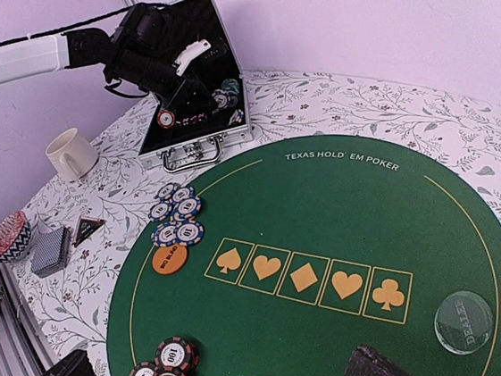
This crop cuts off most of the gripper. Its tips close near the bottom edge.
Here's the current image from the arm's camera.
the black triangular marker sideways correction: Left by 21.8 centimetres
the case @ (192, 146) left/right from fingers: Left by 3.9 centimetres
end effector approach offset of the black triangular marker: 36.6 centimetres
tool tip to the case @ (192, 146) along axis: 43.8 centimetres
